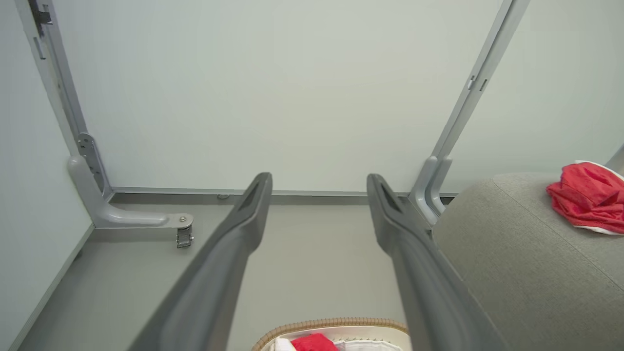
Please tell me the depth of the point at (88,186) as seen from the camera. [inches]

18.8 in

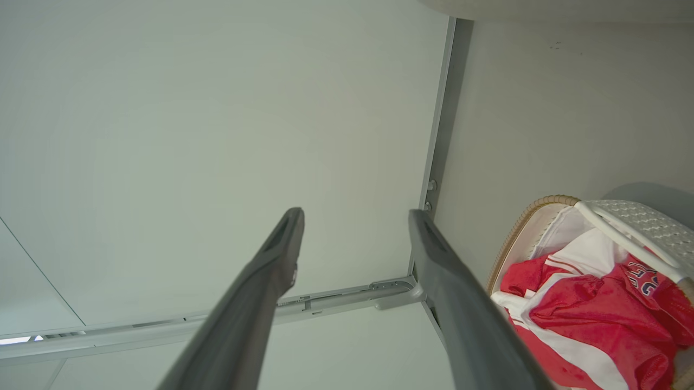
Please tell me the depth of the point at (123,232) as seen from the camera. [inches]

29.0 in

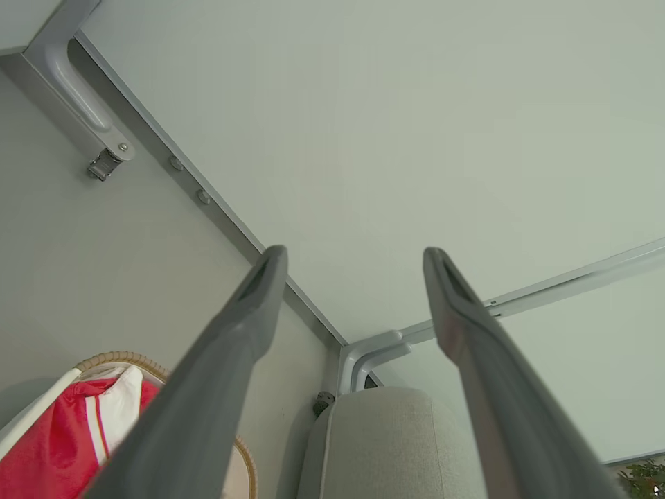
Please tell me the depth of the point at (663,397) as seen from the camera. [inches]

39.4 in

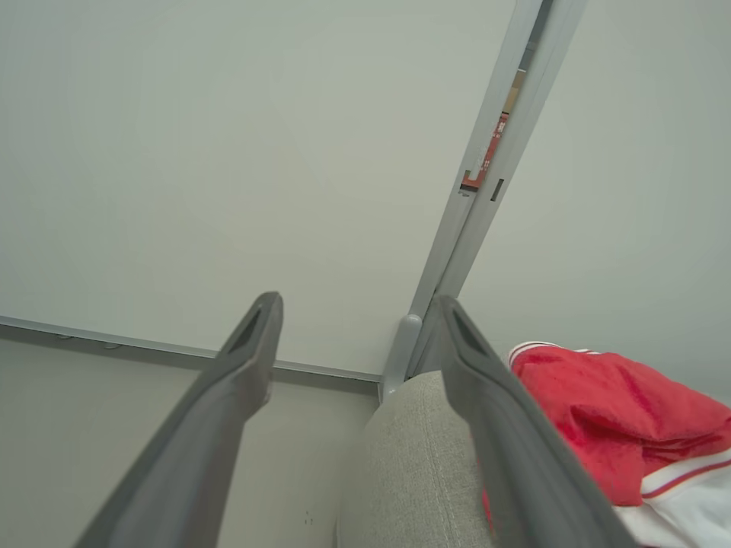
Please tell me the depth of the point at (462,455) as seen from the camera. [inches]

12.9 in

